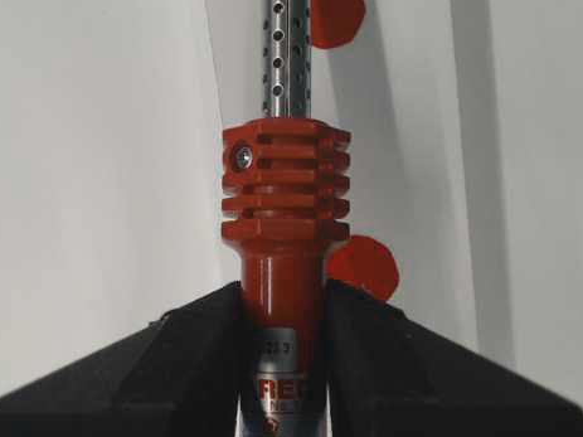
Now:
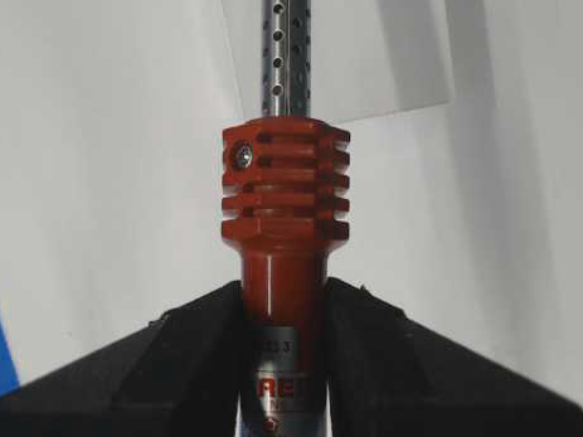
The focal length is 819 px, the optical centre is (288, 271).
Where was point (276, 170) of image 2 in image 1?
moved
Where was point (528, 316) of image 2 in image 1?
out of view
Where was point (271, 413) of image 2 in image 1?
moved
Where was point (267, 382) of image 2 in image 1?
moved
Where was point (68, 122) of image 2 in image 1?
hidden
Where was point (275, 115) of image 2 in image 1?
on the gripper
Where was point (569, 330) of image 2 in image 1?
out of view
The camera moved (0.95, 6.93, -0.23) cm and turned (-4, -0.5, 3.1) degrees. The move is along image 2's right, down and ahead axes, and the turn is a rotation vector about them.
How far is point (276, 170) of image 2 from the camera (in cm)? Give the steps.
Match in image 1: it moved, so can't triangulate
Depth by eye ≈ 14.5 cm
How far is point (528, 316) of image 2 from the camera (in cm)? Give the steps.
Match in image 1: out of view, so can't triangulate
Depth by eye ≈ 24.3 cm
